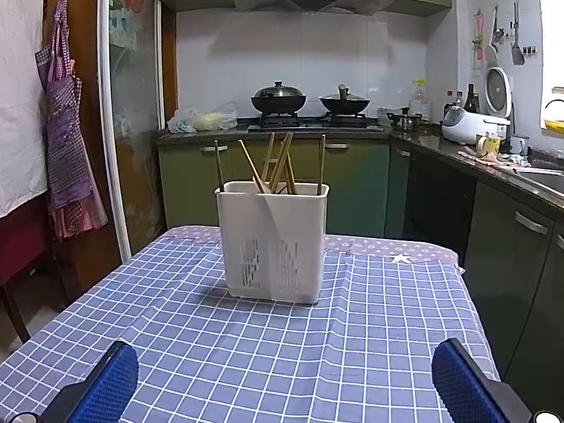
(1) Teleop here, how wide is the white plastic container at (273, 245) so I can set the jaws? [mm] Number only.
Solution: 138
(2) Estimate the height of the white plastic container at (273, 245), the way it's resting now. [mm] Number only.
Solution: 155
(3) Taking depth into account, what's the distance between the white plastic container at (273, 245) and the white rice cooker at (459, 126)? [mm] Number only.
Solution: 1438
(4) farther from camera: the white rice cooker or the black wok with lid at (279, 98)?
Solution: black wok with lid
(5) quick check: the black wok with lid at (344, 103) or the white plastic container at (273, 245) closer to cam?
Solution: white plastic container
